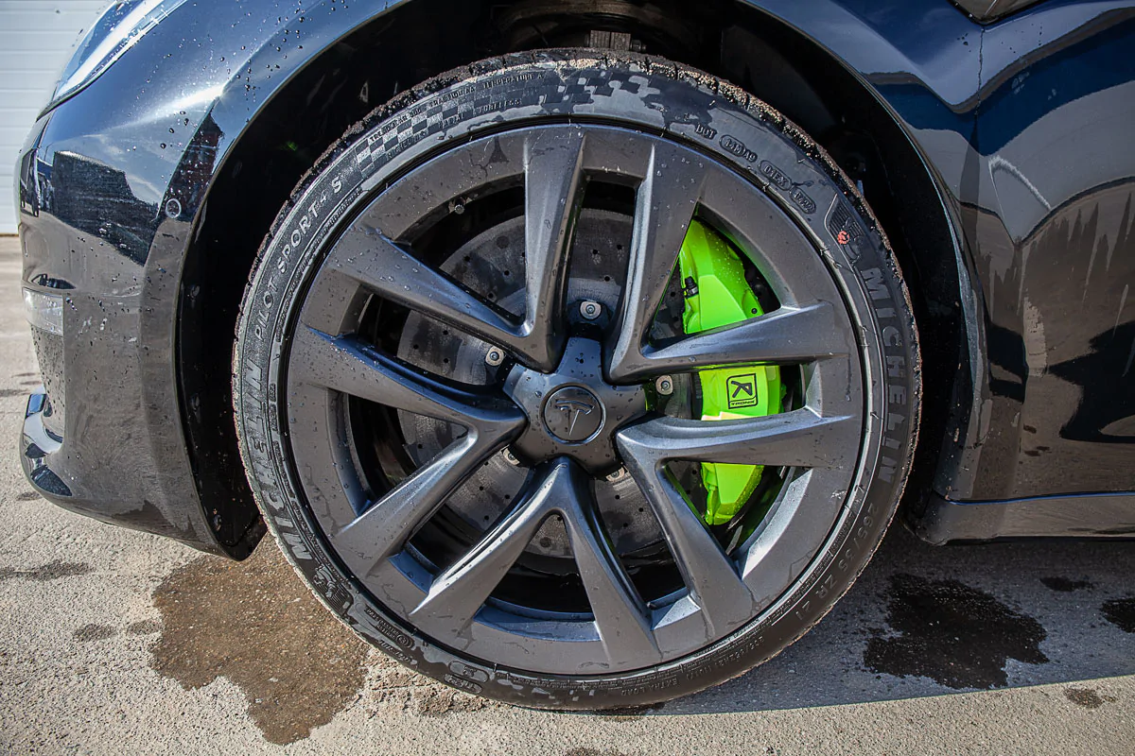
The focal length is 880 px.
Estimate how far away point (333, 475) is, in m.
0.957
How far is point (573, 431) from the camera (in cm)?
94.8
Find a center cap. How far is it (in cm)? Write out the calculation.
Position in the image: (573, 409)
Endpoints: (505, 392), (645, 413)
Size in pixels = sqrt((645 - 505)**2 + (413 - 392)**2) = 142 px
True size ~ 15.2 cm
Distance = focal length * true size / size in pixels = 880 * 15.2 / 142 = 94.2 cm
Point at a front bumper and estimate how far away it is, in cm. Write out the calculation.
Position in the image: (102, 344)
Endpoints: (64, 106), (136, 527)
Size in pixels = sqrt((136 - 64)**2 + (527 - 106)**2) = 427 px
True size ~ 47.0 cm
Distance = focal length * true size / size in pixels = 880 * 47.0 / 427 = 96.9 cm
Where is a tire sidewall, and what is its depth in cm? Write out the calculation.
Position in the image: (658, 113)
Endpoints: (250, 289), (914, 380)
Size in pixels = sqrt((914 - 250)**2 + (380 - 289)**2) = 670 px
True size ~ 69.5 cm
Distance = focal length * true size / size in pixels = 880 * 69.5 / 670 = 91.3 cm
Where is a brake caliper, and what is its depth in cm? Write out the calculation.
Position in the image: (725, 383)
Endpoints: (705, 225), (739, 510)
Size in pixels = sqrt((739 - 705)**2 + (510 - 225)**2) = 287 px
True size ~ 32.0 cm
Distance = focal length * true size / size in pixels = 880 * 32.0 / 287 = 98.1 cm
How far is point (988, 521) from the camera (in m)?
0.986
